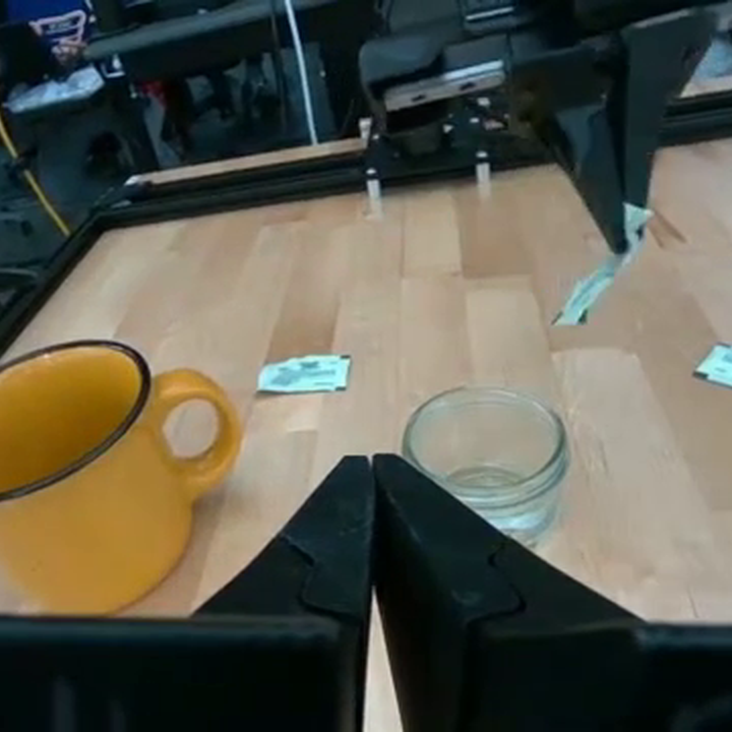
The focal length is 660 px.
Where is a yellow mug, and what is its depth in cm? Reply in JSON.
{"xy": [41, 454], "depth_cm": 35.1}
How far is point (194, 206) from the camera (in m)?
0.745
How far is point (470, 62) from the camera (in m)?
0.267
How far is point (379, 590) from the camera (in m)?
0.093
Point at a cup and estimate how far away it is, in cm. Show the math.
Position in the image: (484, 440)
Opposite edges: (432, 400), (559, 495)
Size in pixels = √((559 - 432)² + (495 - 400)²) = 159 px
Actual size ≈ 7.3 cm
Depth = focal length · actual size / size in pixels = 660 · 7.3 / 159 = 30.3 cm
